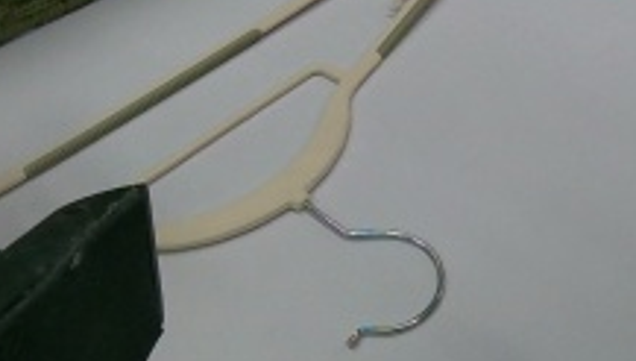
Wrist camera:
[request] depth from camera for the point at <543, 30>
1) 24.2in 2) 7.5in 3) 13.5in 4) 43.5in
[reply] 3)
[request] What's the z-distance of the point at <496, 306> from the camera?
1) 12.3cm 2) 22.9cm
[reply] 2)
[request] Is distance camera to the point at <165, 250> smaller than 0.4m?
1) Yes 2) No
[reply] 1)
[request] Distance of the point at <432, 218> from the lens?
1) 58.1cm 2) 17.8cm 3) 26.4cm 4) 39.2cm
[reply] 3)
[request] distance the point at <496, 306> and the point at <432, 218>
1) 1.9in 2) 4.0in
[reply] 1)
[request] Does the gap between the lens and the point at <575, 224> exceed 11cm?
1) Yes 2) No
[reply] 1)
